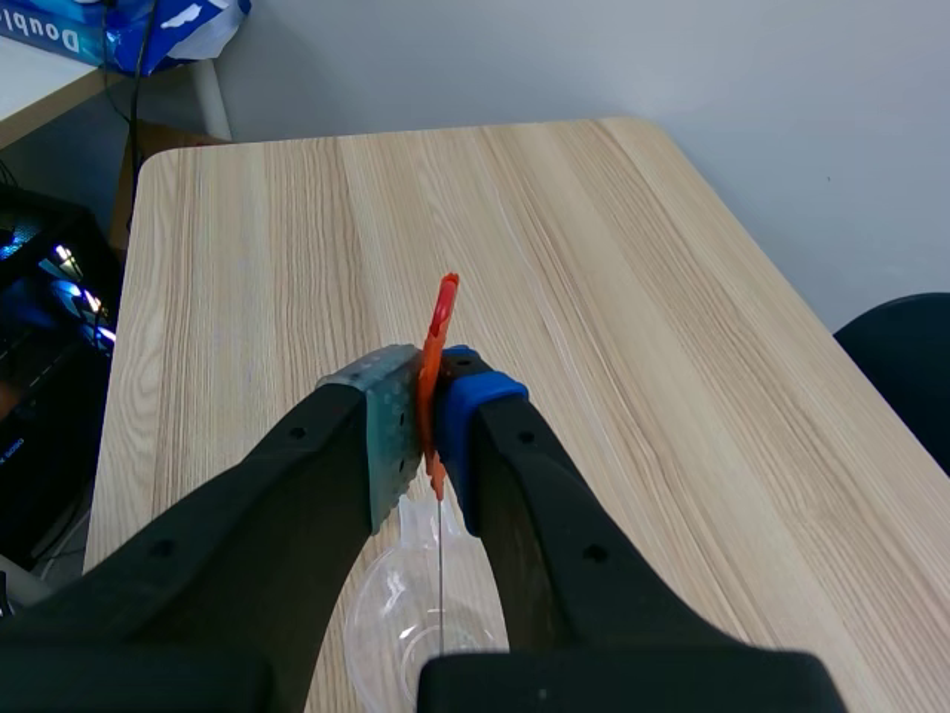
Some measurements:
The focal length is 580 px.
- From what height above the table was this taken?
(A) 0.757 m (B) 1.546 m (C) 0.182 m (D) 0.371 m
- D
